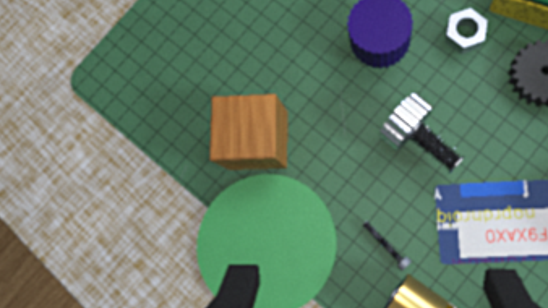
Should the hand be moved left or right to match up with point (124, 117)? Left
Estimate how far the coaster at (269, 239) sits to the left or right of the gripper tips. Left: 6.1 cm
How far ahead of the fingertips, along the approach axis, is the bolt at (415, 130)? Approximately 17.0 cm
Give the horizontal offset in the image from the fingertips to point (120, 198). Left: 17.3 cm
